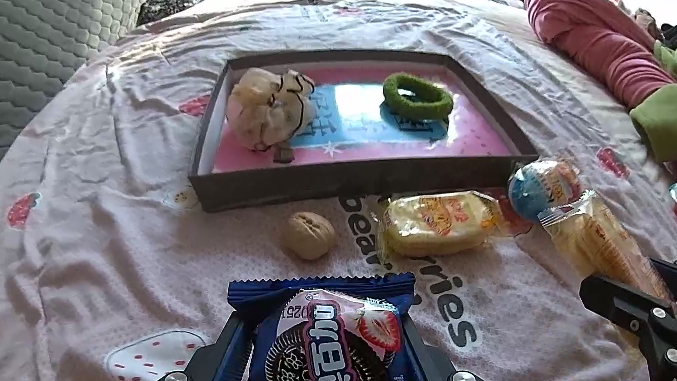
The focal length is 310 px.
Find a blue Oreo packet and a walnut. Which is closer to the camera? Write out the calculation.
Blue Oreo packet: pixel (328, 377), depth ≈ 9.1 cm
Walnut: pixel (308, 235), depth ≈ 19.9 cm
Comparison: 9.1 < 19.9
Closer to the camera: blue Oreo packet
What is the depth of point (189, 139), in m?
0.294
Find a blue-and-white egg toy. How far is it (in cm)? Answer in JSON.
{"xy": [536, 190], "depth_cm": 19.8}
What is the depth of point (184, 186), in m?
0.254
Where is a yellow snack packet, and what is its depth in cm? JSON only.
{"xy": [435, 223], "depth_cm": 19.6}
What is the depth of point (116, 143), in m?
0.294
